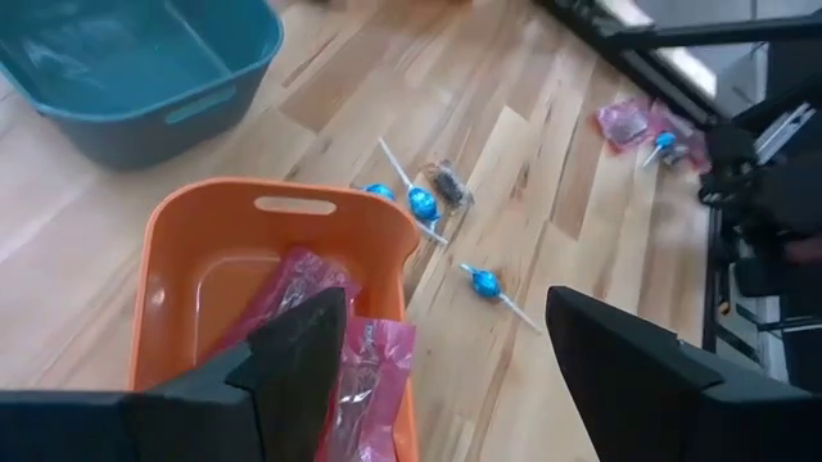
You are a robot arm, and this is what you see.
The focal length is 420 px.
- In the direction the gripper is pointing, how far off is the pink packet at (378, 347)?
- ~13 centimeters
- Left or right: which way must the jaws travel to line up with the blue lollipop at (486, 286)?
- right
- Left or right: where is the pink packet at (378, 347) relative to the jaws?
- left
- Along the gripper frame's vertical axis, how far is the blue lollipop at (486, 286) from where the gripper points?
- 10 centimeters down
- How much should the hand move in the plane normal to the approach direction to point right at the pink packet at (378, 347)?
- 3 centimeters left / 10 centimeters down
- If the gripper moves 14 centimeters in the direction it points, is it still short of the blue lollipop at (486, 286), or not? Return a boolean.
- true
